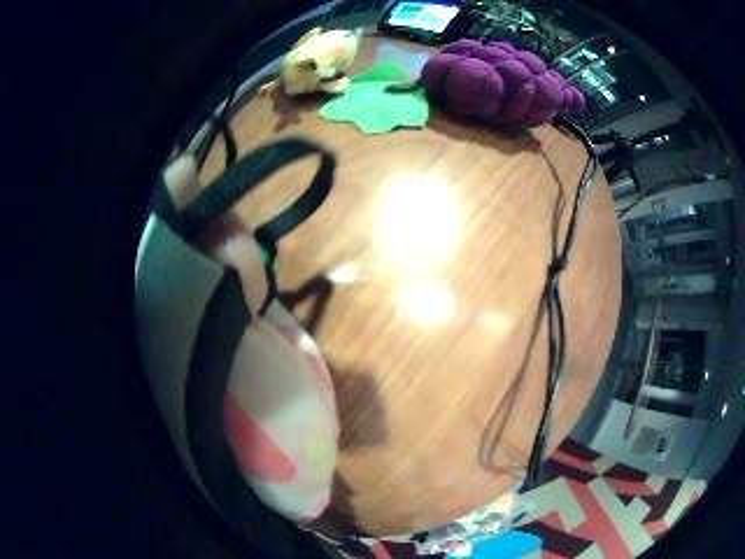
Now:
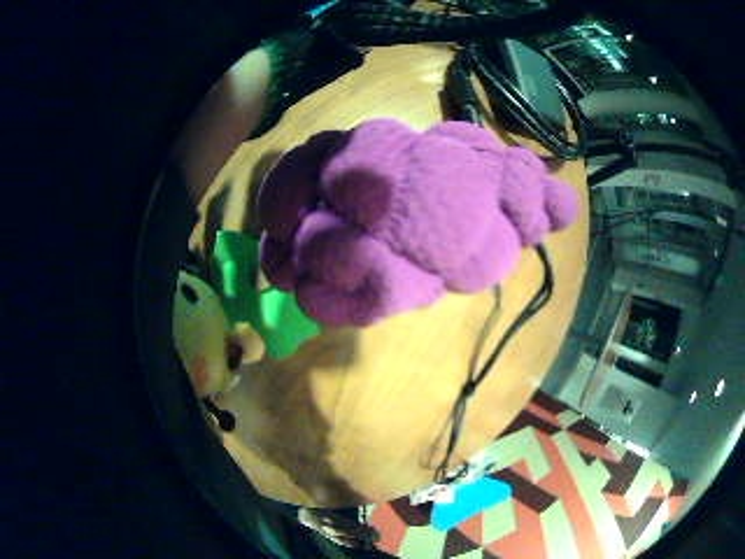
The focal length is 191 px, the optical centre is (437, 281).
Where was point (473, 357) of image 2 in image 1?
[552, 234]
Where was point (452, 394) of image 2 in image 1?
[542, 278]
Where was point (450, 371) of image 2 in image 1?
[535, 239]
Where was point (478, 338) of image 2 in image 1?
[551, 215]
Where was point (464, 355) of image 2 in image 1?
[543, 226]
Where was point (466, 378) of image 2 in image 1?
[552, 259]
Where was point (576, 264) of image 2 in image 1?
[607, 211]
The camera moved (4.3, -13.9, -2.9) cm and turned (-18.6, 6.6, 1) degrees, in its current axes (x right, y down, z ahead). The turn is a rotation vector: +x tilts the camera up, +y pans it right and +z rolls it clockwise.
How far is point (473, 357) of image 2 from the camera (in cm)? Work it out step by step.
Match in image 1: (552, 234)
Lens distortion: too large to triangulate
Depth ≈ 14.5 cm
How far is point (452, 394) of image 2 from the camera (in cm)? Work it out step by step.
Match in image 1: (542, 278)
Lens distortion: too large to triangulate
Depth ≈ 14.6 cm
